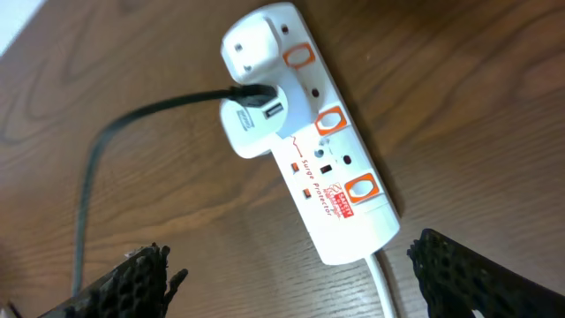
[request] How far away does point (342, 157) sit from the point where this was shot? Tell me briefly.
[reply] Point (342, 157) has a depth from the camera of 21.4 cm.
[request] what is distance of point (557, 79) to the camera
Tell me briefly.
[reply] The estimated depth of point (557, 79) from the camera is 18.1 cm.
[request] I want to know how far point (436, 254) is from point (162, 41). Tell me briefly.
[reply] The segment joining point (436, 254) and point (162, 41) has a length of 31.8 cm.
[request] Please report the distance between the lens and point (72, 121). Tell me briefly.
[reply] Looking through the camera, point (72, 121) is about 37.9 cm away.
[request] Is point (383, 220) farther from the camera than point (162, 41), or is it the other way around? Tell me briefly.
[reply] Between point (383, 220) and point (162, 41), the one lying at greater depth is point (162, 41).
